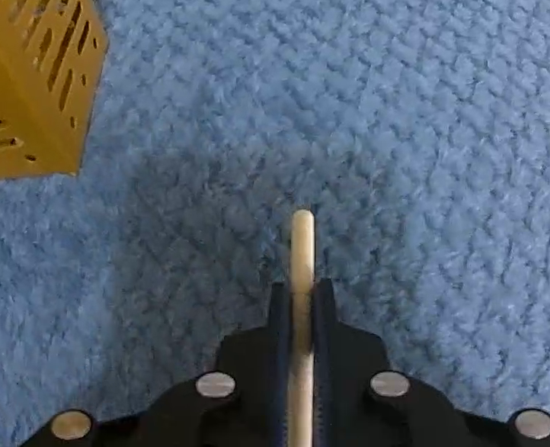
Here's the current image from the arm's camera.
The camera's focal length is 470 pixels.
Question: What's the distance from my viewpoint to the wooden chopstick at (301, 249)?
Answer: About 13.0 cm

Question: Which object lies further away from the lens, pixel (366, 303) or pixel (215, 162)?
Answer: Pixel (215, 162)

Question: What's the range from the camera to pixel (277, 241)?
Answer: About 14.9 cm

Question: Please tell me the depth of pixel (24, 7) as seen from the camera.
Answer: About 12.4 cm

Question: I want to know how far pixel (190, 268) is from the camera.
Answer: About 14.7 cm

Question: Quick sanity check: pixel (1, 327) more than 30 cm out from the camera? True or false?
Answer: False

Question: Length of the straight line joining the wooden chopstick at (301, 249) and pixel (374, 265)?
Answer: About 2.7 cm

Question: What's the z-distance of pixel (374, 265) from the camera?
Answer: About 14.3 cm

